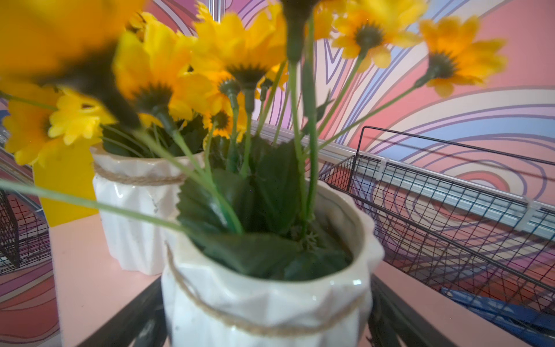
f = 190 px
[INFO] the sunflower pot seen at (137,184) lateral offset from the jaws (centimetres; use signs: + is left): +7.9
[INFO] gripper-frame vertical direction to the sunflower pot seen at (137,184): up
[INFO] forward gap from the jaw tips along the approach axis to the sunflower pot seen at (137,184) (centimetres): 3.7
